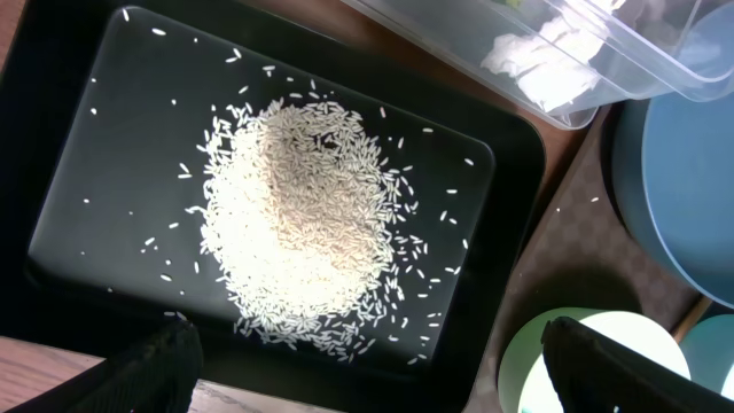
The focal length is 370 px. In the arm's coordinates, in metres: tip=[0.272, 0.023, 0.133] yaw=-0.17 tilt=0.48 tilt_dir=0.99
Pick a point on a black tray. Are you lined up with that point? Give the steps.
Black tray: pixel (62, 314)
Where the gripper would land: (323, 257)
Offset right in the image ~ -0.140 m
Offset up in the image ~ -0.028 m
Image right, in the arm's axes = (cos(yaw), sin(yaw)) = (cos(-0.17), sin(-0.17)) = (0.986, -0.169)
Image up, in the arm's axes = (-sin(yaw), cos(yaw)) = (0.169, 0.986)
Move = offset right * image right + offset up * image up = -0.140 * (0.986, -0.169) + (-0.028) * (0.169, 0.986) = (-0.143, -0.004) m
Target = tip + move = (0.272, 0.023) + (-0.143, -0.004) = (0.129, 0.019) m
Distance to move = sqrt((-0.143)**2 + (-0.004)**2) = 0.143 m
Lined up (within 0.02 m)? 0.143 >= 0.02, so no
